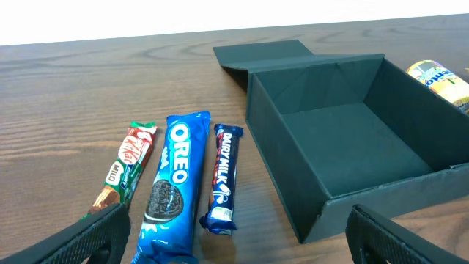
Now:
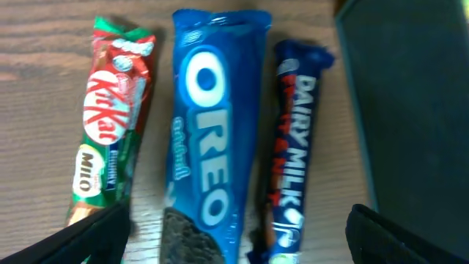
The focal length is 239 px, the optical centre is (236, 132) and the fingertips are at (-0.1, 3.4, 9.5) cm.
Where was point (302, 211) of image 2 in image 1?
[229, 187]
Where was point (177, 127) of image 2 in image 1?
[164, 149]
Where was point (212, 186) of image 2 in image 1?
[179, 168]
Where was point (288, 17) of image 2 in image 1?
[223, 121]
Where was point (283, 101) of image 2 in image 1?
[219, 143]
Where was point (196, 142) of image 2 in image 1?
[172, 152]
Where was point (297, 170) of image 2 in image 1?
[225, 167]
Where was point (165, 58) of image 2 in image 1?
[160, 139]
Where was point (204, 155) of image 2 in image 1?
[176, 157]
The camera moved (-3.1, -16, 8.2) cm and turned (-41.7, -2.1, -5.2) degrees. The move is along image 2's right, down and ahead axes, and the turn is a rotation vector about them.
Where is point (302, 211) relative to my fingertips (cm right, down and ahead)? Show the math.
Match in image 1: (229, 187)
Lens distortion: small
With the camera's turn undone = (229, 187) rotated by (41.7, 2.1, 5.2) degrees = (241, 1)
Parallax in y = 1 - 211 = -210 px
Pixels from centre = 1 - 132 = -131 px
Depth = (focal length * move down - pixels from centre * move ahead) / parallax = (239 * (-16) - (-131) * 8.2) / (-210) = (-3824 - (-1074.2)) / (-210) = -2749.8 / (-210) = 13.1 cm
Right of the camera = (x - centre x) * depth / focal length = (302 - 236) * 13.1 / 239 = 3.6 cm
Down from the camera = (y - centre y) * depth / focal length = (211 - 132) * 13.1 / 239 = 4.3 cm
From the fingertips = (right, down, depth) - fingertips = (3.6, 4.3, 13.1) - (-0.1, 3.4, 9.5) = (3.7, 0.9, 3.6) cm
Would the fingertips close on that exact spot? no
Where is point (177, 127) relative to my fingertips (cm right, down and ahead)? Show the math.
Match in image 1: (164, 149)
Lens distortion: small
With the camera's turn undone = (164, 149) rotated by (41.7, 2.1, 5.2) degrees = (164, -60)
Parallax in y = -60 - 127 = -187 px
Pixels from centre = -60 - 132 = -192 px
Depth = (focal length * move down - pixels from centre * move ahead) / parallax = (239 * (-16) - (-192) * 8.2) / (-187) = (-3824 - (-1574.4)) / (-187) = -2249.6 / (-187) = 12.0 cm
Right of the camera = (x - centre x) * depth / focal length = (177 - 236) * 12.0 / 239 = -3.0 cm
Down from the camera = (y - centre y) * depth / focal length = (127 - 132) * 12.0 / 239 = -0.3 cm
From the fingertips = (right, down, depth) - fingertips = (-3.0, -0.3, 12.0) - (-0.1, 3.4, 9.5) = (-2.9, -3.7, 2.5) cm
Would the fingertips close on that exact spot? no
